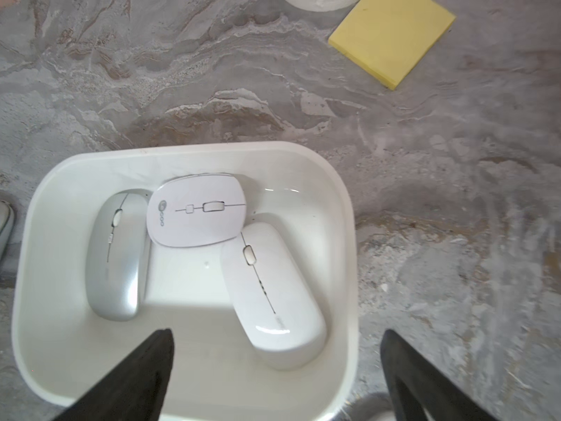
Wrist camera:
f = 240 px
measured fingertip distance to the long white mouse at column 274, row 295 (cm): 8.5
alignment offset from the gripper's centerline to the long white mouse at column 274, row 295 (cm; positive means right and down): (-0.3, 4.8)
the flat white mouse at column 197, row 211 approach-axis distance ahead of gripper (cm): 11.2
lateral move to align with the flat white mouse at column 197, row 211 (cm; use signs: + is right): -6.8
